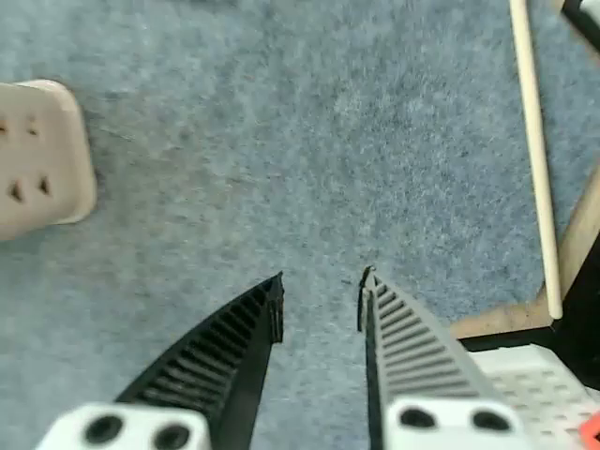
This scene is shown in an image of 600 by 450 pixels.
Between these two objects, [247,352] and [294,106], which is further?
[294,106]

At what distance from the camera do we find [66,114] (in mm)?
215

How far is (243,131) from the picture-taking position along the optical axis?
20.6 centimetres

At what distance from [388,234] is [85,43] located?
179 millimetres

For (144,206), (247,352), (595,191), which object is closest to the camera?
(247,352)

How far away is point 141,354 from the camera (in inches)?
9.23

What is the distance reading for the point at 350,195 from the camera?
20.3 cm

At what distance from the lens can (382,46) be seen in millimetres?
191

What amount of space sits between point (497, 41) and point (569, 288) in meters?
0.115

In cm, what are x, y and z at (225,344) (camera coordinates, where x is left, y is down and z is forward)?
(1.7, 2.9, 10.1)

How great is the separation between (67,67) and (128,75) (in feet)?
0.115

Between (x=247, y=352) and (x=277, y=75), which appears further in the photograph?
(x=277, y=75)

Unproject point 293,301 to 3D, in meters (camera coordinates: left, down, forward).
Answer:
(0.002, 0.040, 0.216)

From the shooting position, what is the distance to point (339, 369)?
21.9cm

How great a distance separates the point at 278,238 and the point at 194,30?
0.108 m

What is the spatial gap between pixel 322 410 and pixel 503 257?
0.394ft

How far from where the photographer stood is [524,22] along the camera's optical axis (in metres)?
0.176

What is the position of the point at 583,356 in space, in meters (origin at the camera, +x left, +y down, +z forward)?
(-0.133, 0.062, 0.197)

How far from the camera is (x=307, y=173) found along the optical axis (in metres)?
0.204

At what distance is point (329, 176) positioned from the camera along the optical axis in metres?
0.203

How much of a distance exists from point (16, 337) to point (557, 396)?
0.940ft

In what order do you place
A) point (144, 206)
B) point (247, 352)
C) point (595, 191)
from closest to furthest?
point (247, 352), point (595, 191), point (144, 206)

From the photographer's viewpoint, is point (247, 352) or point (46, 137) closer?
point (247, 352)
